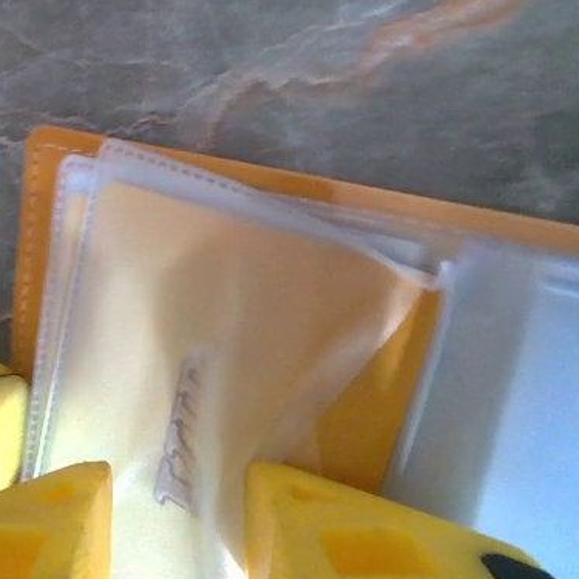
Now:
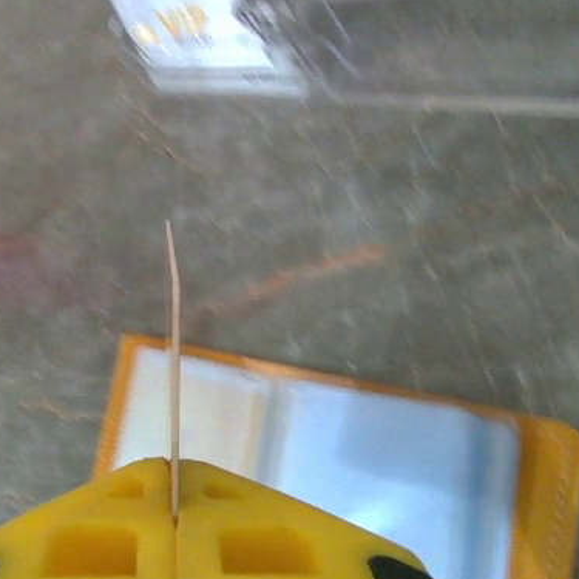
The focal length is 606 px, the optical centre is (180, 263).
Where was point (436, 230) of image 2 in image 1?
out of view
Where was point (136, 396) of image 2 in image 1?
[99, 293]
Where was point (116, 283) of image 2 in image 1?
[19, 33]
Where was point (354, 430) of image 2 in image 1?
out of view
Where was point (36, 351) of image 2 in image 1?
out of view
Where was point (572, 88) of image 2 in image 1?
out of view
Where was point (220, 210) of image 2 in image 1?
out of view
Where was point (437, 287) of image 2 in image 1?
out of view
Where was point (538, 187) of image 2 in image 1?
out of view
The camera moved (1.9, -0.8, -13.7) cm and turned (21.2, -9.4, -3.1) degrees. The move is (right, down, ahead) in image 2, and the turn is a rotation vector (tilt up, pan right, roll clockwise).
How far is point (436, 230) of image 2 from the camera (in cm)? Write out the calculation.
Match in image 1: out of view, so can't triangulate
Depth ~ 17.7 cm
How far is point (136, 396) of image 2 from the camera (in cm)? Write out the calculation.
Match in image 1: (99, 293)
Lens distortion: small
Without the rotation = (99, 293) rotated by (-21.2, 9.4, 3.1) degrees = (189, 530)
Parallax in y = 530 - 396 = 134 px
Pixels from centre = 530 - 263 = 267 px
Depth = (focal length * move down - pixels from centre * move ahead) / parallax = (606 * (-0.8) - 267 * (-13.7)) / 134 = (-484.8 - (-3657.9)) / 134 = 3173.1 / 134 = 23.7 cm
